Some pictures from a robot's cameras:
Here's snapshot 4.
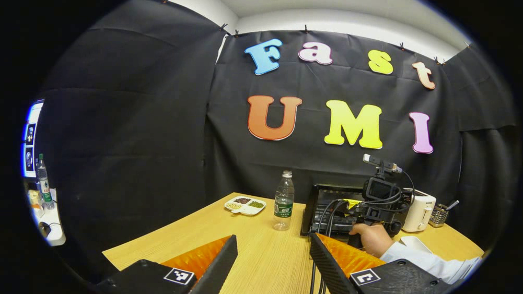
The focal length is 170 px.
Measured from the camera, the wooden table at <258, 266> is 282 millimeters away.
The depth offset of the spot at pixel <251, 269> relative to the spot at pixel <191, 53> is -510 millimeters.
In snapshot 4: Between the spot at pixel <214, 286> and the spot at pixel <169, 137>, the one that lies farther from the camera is the spot at pixel <169, 137>.
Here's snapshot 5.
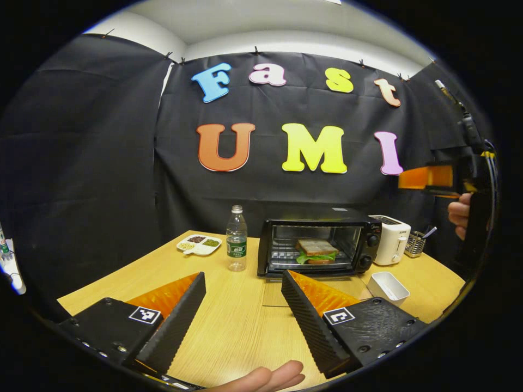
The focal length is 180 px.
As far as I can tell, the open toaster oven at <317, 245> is 494 millimeters from the camera.
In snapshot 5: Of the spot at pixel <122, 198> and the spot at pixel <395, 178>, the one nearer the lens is the spot at pixel <122, 198>.
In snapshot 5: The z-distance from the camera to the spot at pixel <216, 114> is 837 millimeters.
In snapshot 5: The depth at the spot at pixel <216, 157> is 859 millimeters.
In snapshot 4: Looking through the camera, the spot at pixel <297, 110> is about 911 millimeters away.
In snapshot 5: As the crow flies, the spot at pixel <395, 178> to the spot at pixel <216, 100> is 1116 millimeters.
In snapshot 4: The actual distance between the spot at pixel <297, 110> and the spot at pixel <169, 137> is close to 702 millimeters.
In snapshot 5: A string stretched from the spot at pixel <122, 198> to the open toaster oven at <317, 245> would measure 857 millimeters.
